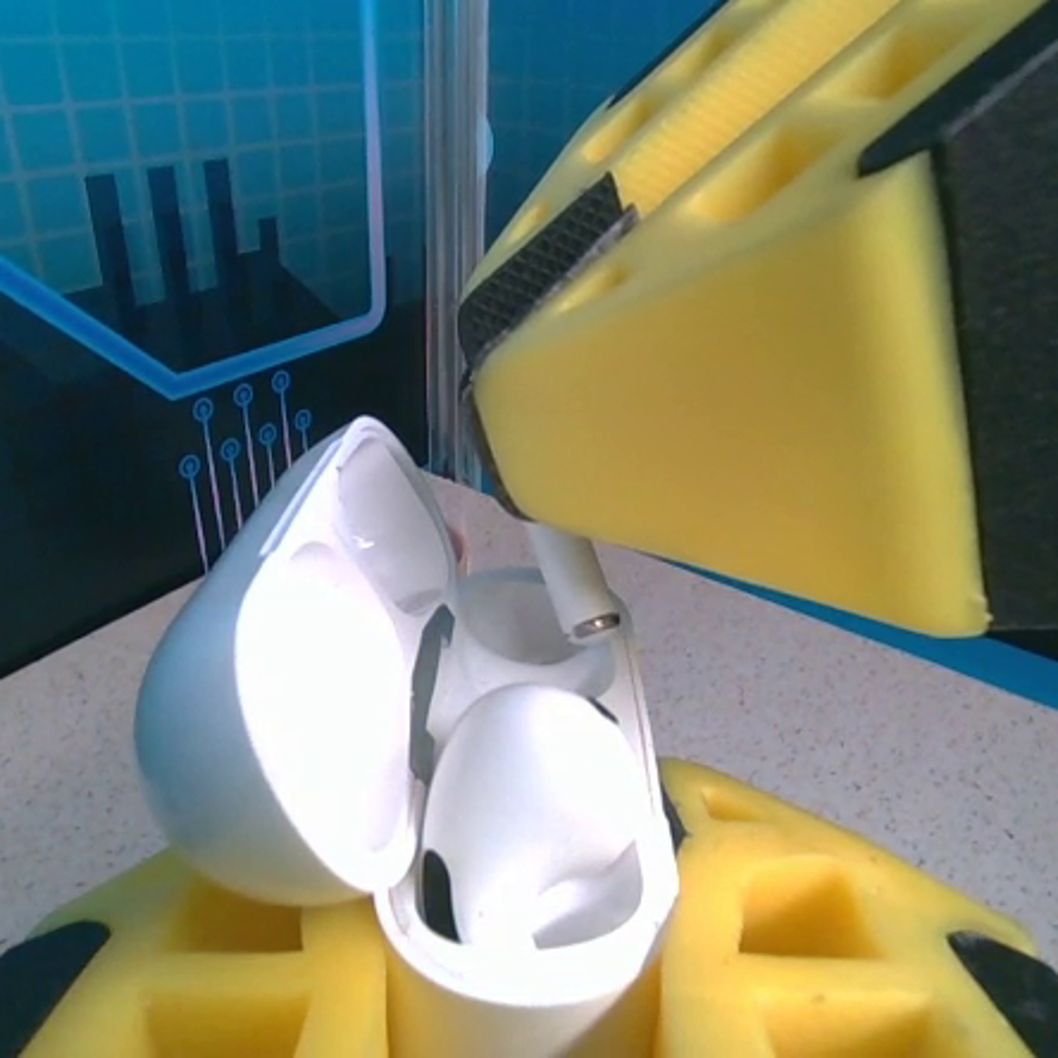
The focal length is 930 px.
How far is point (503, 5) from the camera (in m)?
0.722
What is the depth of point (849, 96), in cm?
6.7
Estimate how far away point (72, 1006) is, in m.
0.054
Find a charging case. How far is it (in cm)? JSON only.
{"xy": [310, 682], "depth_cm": 5.9}
